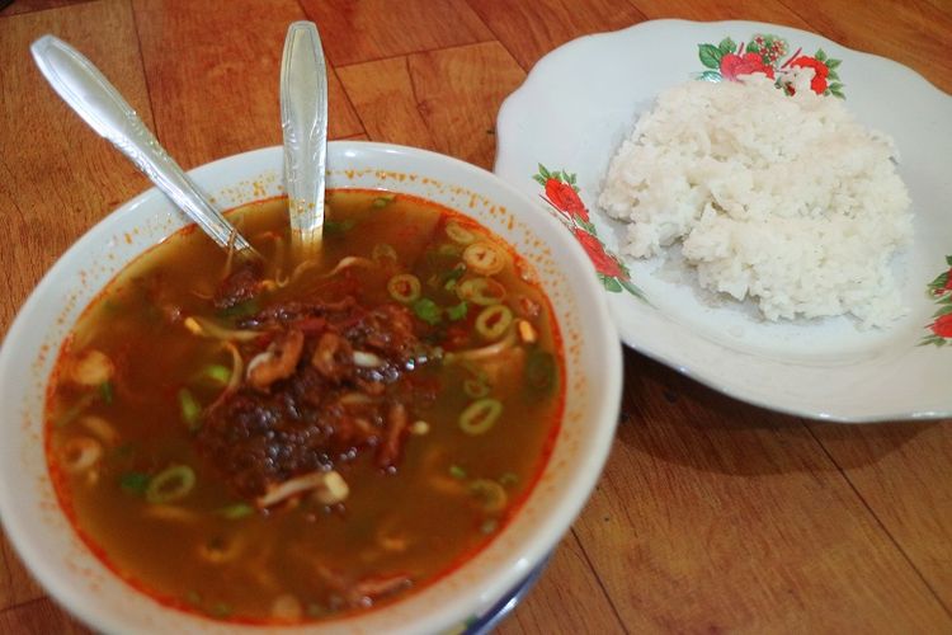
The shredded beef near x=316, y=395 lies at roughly 31.1 centimetres from the camera.
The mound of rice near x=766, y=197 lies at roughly 44.0 centimetres from the camera.
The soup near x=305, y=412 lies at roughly 31.0 centimetres from the camera.
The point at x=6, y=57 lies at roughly 53.2 centimetres from the camera.
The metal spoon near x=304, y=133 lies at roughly 36.8 centimetres from the camera.
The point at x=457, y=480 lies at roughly 30.5 centimetres from the camera.
